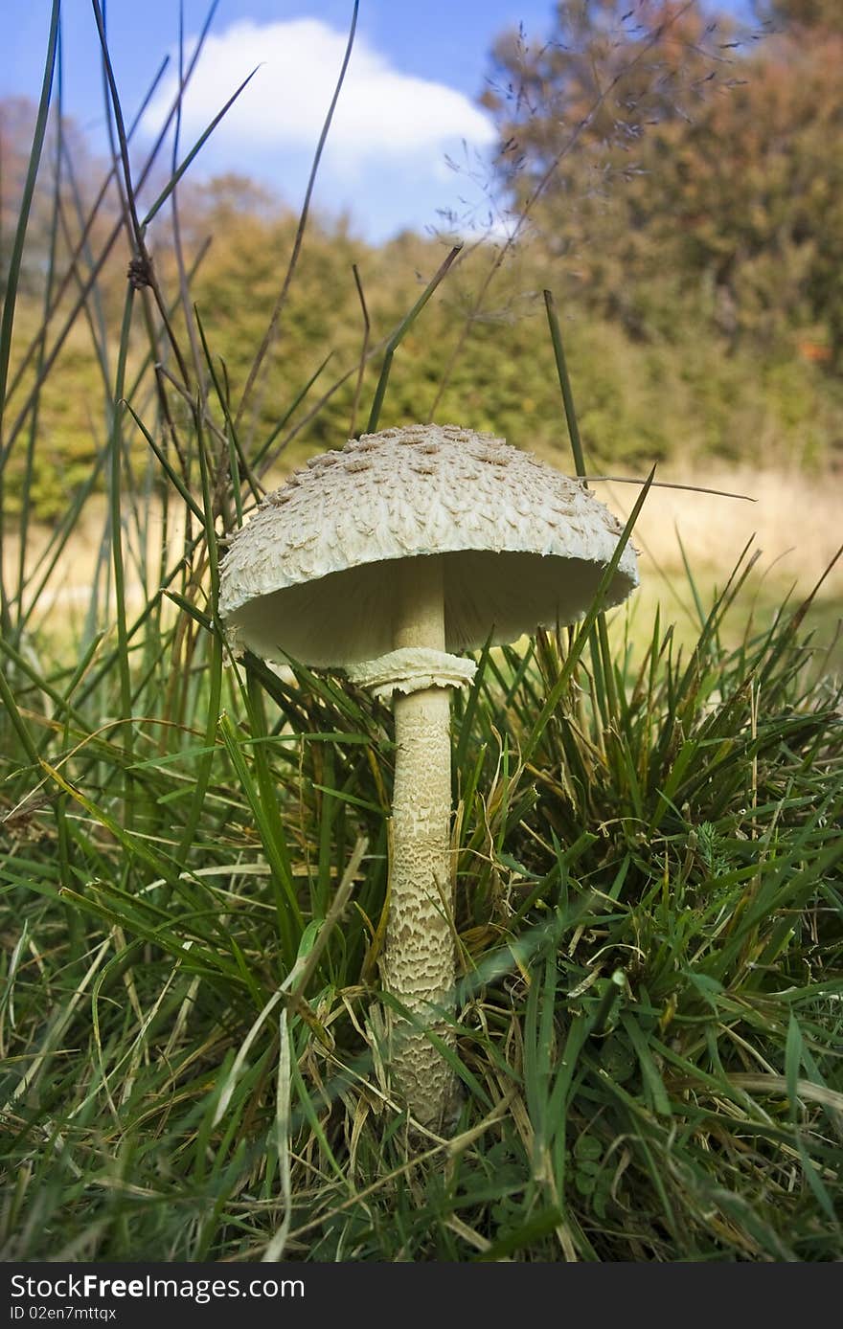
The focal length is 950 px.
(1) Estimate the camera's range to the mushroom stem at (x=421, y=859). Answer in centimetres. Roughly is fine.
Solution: 33 centimeters.
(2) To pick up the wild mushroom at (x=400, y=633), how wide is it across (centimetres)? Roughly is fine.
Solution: 14 centimeters.
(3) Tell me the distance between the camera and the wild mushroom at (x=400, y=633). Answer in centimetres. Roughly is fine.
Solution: 35 centimeters.
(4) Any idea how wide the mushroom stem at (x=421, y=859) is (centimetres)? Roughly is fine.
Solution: 2 centimeters.
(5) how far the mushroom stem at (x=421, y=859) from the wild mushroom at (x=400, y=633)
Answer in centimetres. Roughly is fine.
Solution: 8 centimeters.
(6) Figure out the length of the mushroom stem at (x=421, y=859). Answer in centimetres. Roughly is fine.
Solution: 20 centimeters.
